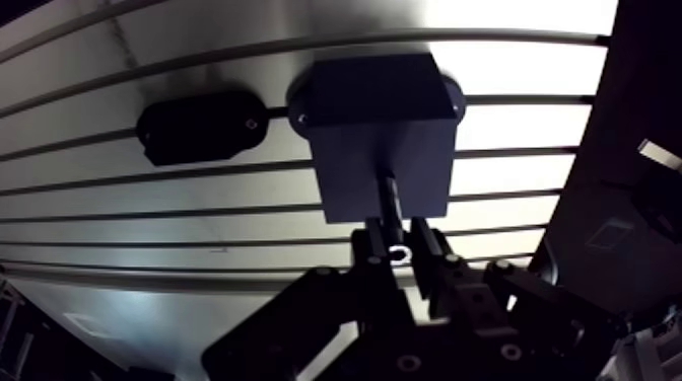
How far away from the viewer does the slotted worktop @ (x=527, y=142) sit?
27.1 centimetres
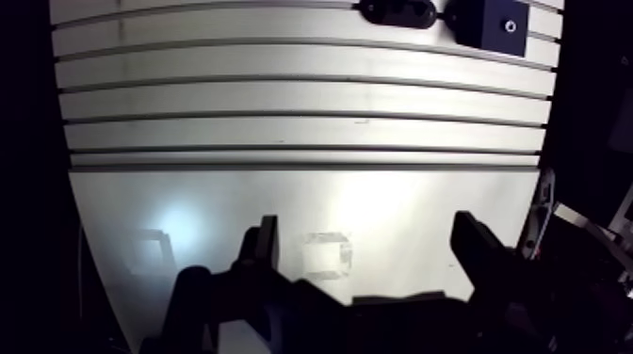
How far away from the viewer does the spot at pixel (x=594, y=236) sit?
176.9 centimetres
